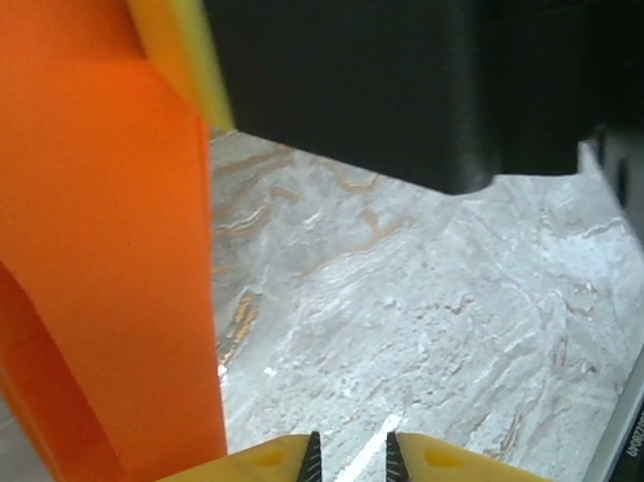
what is distance of pixel (106, 439) to the camera Answer: 9.5 cm.
Which is at less depth: pixel (640, 350) or pixel (508, 20)? Answer: Pixel (508, 20).
what's the real distance pixel (332, 460) to pixel (290, 173) Answer: 7.7 cm.
